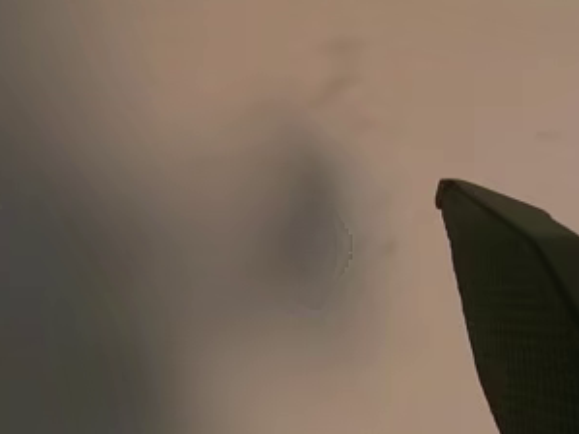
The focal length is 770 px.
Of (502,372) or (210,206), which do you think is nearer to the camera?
(502,372)

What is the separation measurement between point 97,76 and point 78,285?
0.044 m

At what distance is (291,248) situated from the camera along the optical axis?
163 millimetres

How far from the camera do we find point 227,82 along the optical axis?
0.164m

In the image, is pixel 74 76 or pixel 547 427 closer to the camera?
pixel 547 427

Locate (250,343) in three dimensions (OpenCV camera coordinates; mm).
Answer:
(-8, 26, 159)

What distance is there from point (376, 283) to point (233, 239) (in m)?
0.032

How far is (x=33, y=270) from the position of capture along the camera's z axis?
0.146 metres

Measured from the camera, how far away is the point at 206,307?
157 mm

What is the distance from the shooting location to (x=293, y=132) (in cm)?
16.6

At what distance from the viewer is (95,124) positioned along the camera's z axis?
154 millimetres

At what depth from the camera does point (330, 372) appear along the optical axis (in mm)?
163

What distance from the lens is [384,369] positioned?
0.166 m

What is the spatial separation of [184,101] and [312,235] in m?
0.039

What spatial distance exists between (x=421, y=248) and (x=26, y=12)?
0.322ft

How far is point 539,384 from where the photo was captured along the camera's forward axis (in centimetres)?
10.1

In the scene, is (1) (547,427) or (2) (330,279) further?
(2) (330,279)

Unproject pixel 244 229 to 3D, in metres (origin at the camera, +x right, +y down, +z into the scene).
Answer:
(-0.009, 0.003, 0.161)

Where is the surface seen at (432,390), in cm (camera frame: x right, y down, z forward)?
(2.9, 3.6, 16.8)
